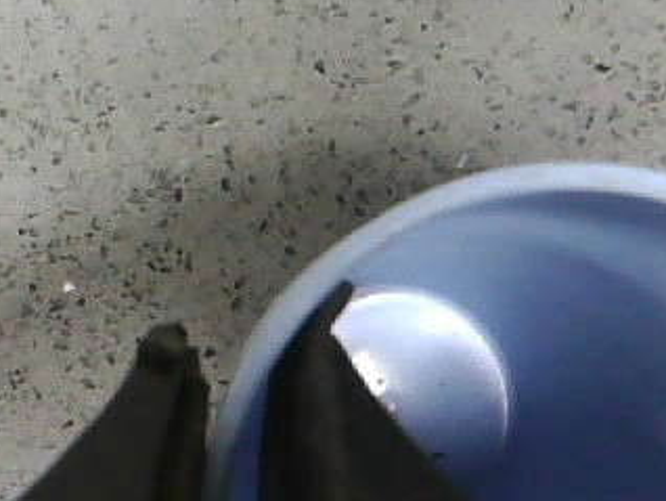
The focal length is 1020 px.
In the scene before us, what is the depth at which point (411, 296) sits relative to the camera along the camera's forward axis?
19.7 cm

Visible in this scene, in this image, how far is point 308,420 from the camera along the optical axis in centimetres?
9.7

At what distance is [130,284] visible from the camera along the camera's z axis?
214mm

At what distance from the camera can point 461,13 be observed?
225 millimetres

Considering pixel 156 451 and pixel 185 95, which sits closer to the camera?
pixel 156 451

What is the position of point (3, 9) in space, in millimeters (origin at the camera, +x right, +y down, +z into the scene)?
(-73, -53, 219)

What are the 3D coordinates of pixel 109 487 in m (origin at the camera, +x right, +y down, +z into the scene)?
(-0.018, 0.019, 0.082)

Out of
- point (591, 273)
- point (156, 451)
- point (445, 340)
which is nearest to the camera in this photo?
point (156, 451)

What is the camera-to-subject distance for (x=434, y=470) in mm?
90

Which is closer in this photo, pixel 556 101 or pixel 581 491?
pixel 581 491

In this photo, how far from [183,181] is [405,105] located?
5.1 cm

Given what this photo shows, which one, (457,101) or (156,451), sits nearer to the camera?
(156,451)

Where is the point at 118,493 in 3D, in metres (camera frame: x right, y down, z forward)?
(-0.017, 0.019, 0.080)

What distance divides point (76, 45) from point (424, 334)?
0.10m

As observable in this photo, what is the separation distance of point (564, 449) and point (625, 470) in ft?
0.05

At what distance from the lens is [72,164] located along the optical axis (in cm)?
21.6

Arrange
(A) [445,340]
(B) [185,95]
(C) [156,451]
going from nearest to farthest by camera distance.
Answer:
1. (C) [156,451]
2. (A) [445,340]
3. (B) [185,95]

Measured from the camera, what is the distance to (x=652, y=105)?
0.23 m

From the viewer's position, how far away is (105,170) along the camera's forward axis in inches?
8.51

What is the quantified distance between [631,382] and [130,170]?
0.365ft

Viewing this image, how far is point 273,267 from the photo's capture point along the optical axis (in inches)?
8.50

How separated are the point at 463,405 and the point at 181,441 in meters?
0.11

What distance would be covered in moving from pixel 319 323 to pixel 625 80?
0.452 ft
